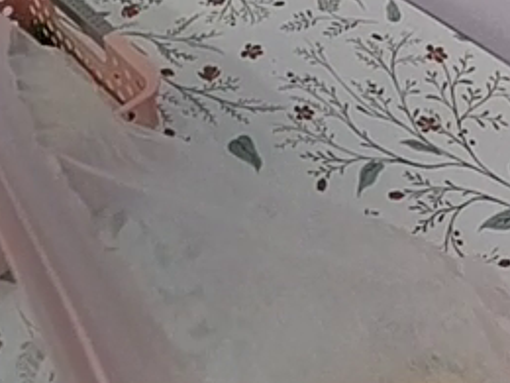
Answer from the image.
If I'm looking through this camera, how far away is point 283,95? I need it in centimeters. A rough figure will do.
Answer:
about 49 cm
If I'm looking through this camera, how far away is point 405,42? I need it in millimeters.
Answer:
about 521 mm
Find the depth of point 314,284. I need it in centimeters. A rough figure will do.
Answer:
about 38 cm
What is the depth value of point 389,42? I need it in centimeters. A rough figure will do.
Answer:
about 52 cm
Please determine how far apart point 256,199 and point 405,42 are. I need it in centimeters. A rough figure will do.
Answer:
about 20 cm
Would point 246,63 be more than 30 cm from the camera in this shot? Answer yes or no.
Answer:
yes
